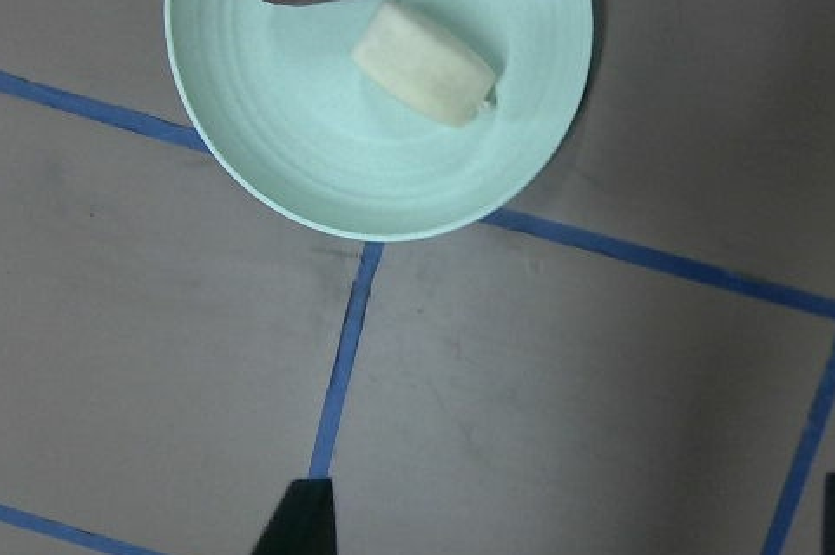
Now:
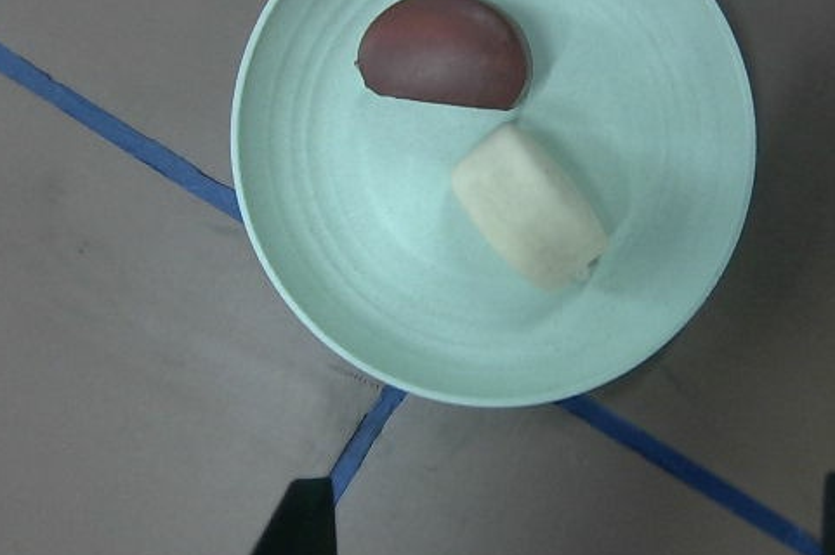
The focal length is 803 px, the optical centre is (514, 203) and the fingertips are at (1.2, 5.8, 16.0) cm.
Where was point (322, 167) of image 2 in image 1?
[257, 86]
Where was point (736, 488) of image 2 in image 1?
[667, 252]
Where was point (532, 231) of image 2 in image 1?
[432, 84]
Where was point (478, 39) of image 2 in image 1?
out of view
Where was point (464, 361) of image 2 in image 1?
[414, 209]
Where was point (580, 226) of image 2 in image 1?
[470, 69]
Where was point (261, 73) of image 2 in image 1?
[183, 21]
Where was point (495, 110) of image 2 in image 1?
out of view
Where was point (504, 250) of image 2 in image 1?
[421, 112]
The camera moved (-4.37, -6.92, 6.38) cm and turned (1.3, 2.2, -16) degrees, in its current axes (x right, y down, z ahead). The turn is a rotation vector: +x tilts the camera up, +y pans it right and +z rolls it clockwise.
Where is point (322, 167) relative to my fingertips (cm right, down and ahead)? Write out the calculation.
Same point in image 1: (257, 86)
Lens distortion: small
With the camera's turn undone = (257, 86) rotated by (-1.3, -2.2, 16) degrees = (264, 32)
Parallax in y = 32 - 167 = -135 px
Pixels from centre = 32 - 203 = -171 px
Depth = (focal length * move down - pixels from centre * move ahead) / parallax = (803 * (-6.92) - (-171) * 6.38) / (-135) = (-5556.76 - (-1090.98)) / (-135) = -4465.78 / (-135) = 33.1 cm
Right of the camera = (x - centre x) * depth / focal length = (322 - 514) * 33.1 / 803 = -7.9 cm
Down from the camera = (y - centre y) * depth / focal length = (167 - 203) * 33.1 / 803 = -1.5 cm
From the fingertips = (right, down, depth) - fingertips = (-7.9, -1.5, 33.1) - (1.2, 5.8, 16.0) = (-9.1, -7.3, 17.1) cm
Would closing now pinch that exact spot? no
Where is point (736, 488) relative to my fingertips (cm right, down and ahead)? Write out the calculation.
Same point in image 1: (667, 252)
Lens distortion: small
With the camera's turn undone = (667, 252) rotated by (-1.3, -2.2, 16) degrees = (614, 306)
Parallax in y = 306 - 488 = -182 px
Pixels from centre = 306 - 203 = 103 px
Depth = (focal length * move down - pixels from centre * move ahead) / parallax = (803 * (-6.92) - 103 * 6.38) / (-182) = (-5556.76 - 657.14) / (-182) = -6213.9 / (-182) = 34.1 cm
Right of the camera = (x - centre x) * depth / focal length = (736 - 514) * 34.1 / 803 = 9.4 cm
Down from the camera = (y - centre y) * depth / focal length = (488 - 203) * 34.1 / 803 = 12.1 cm
From the fingertips = (right, down, depth) - fingertips = (9.4, 12.1, 34.1) - (1.2, 5.8, 16.0) = (8.2, 6.3, 18.1) cm
Would closing now pinch that exact spot? no
